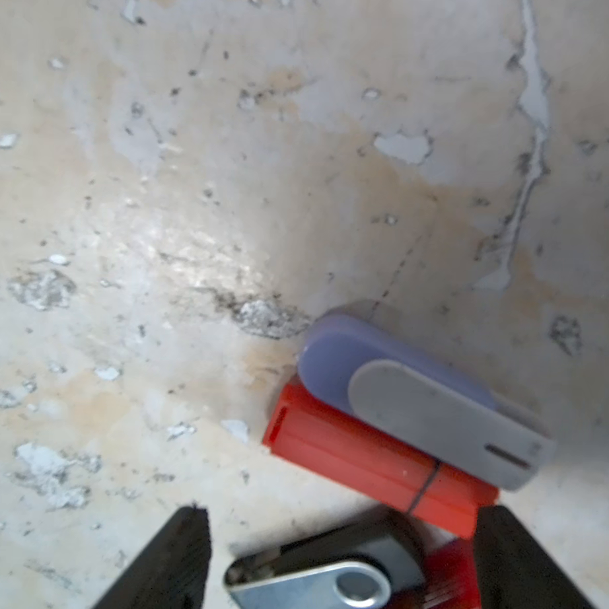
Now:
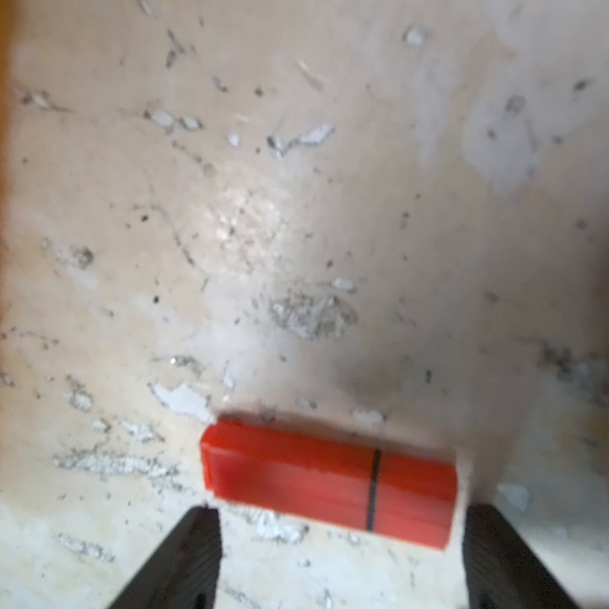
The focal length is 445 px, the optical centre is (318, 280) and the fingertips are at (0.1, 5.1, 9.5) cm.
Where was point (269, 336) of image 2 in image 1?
[13, 311]
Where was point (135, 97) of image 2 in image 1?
out of view
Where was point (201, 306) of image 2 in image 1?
out of view
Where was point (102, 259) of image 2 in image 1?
out of view
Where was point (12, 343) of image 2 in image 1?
out of view
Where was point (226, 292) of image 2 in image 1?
out of view
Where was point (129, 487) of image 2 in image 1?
out of view
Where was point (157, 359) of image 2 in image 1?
out of view
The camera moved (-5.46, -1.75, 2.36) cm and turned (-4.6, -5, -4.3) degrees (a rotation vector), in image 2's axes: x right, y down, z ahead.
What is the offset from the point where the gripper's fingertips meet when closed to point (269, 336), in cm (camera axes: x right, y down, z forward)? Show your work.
Match in image 1: (13, 311)
Lens distortion: small
With the camera's turn undone = (13, 311) rotated by (4.6, 5, 4.3) degrees = (67, 254)
Shift in x = 67 - 269 = -202 px
Pixels from centre = 67 - 318 = -251 px
Depth = (focal length * move right - pixels from centre * move ahead) / shift = (445 * (-5.46) - (-251) * 2.36) / (-202) = (-2429.7 - (-592.36)) / (-202) = -1837.34 / (-202) = 9.1 cm
Right of the camera = (x - centre x) * depth / focal length = (269 - 318) * 9.1 / 445 = -1.0 cm
Down from the camera = (y - centre y) * depth / focal length = (336 - 280) * 9.1 / 445 = 1.1 cm
Offset = (right, down, depth) - fingertips = (-1.0, 1.1, 9.1) - (0.1, 5.1, 9.5) = (-1.1, -4.0, -0.4) cm
Between the fingers? no
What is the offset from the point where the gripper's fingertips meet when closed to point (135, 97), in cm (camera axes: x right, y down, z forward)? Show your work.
Match in image 1: out of view, so can't triangulate
Estimated depth ≈ 7.7 cm
Right of the camera ≈ -3.2 cm
Down from the camera ≈ -2.9 cm
Offset = (right, down, depth) - fingertips = (-3.2, -2.9, 7.7) - (0.1, 5.1, 9.5) = (-3.3, -8.0, -1.8) cm
Between the fingers? no
